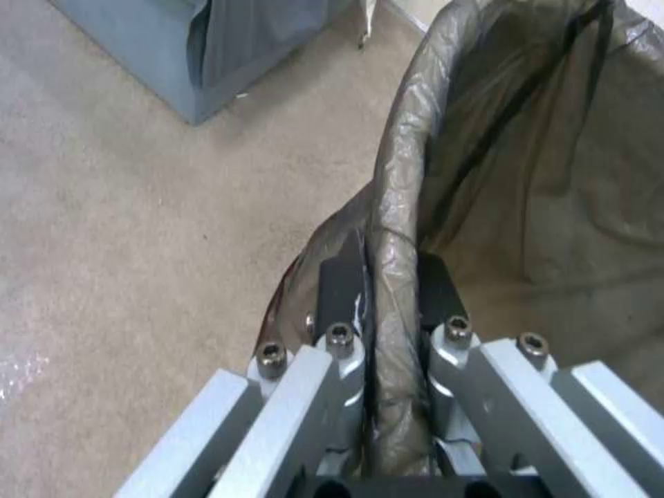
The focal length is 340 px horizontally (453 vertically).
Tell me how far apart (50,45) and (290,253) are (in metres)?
0.458

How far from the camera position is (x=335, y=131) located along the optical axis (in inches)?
27.30

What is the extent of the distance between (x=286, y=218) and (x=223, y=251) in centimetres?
11.4

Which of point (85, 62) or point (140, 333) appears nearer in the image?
point (140, 333)

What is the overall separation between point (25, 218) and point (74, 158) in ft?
0.295

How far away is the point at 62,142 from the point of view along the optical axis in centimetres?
47.0

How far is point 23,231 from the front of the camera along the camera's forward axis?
0.401 meters

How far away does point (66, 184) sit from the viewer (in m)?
0.445

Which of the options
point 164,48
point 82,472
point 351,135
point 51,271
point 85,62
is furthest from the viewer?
point 351,135

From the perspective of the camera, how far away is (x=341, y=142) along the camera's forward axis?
68.3cm

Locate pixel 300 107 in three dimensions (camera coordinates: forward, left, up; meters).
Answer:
(0.686, 0.063, 0.222)

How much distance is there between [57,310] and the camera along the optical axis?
376 millimetres

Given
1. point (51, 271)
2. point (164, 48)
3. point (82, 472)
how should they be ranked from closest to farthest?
point (82, 472), point (51, 271), point (164, 48)

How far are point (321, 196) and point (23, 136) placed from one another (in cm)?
42.7

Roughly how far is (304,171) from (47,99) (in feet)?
1.283

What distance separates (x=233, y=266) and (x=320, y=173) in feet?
0.736

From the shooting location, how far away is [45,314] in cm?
37.1

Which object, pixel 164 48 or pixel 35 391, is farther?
pixel 164 48

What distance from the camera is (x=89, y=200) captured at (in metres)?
0.446

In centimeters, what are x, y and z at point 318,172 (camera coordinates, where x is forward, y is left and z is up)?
(62.6, 2.4, 11.3)

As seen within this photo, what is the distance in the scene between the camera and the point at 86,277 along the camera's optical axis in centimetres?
40.3

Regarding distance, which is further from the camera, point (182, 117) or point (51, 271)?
point (182, 117)

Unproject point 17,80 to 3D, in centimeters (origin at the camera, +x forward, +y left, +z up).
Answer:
(48.8, 45.5, 18.9)
